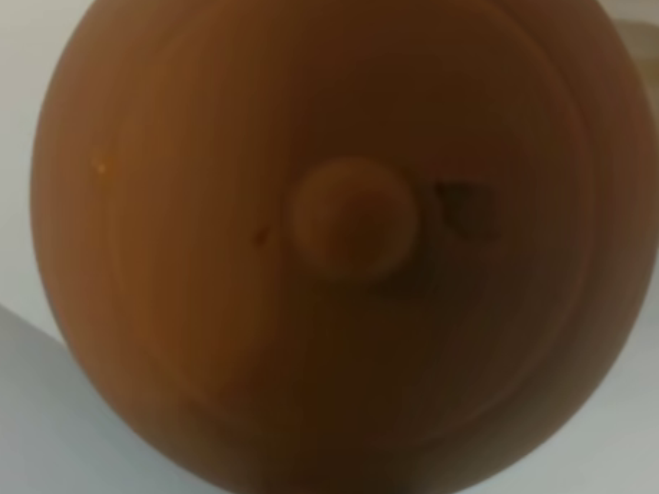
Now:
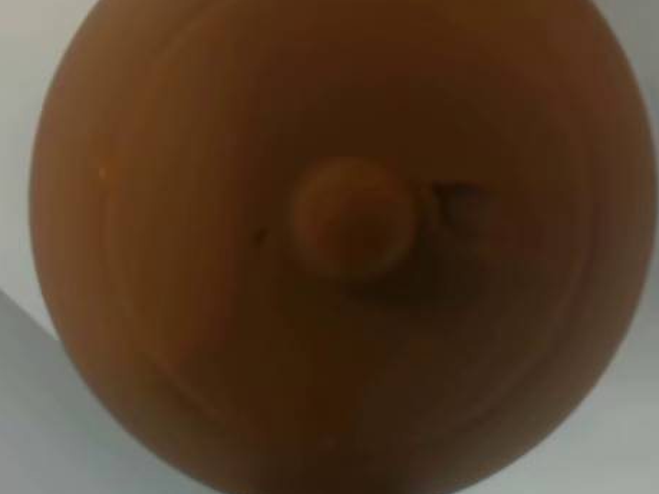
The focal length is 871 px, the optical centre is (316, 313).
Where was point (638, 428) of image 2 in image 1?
out of view
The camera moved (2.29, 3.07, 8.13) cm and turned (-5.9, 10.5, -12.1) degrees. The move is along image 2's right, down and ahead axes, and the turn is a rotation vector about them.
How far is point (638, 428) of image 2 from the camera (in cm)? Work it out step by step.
In image 1: out of view, so can't triangulate
Depth by eye ≈ 23.4 cm
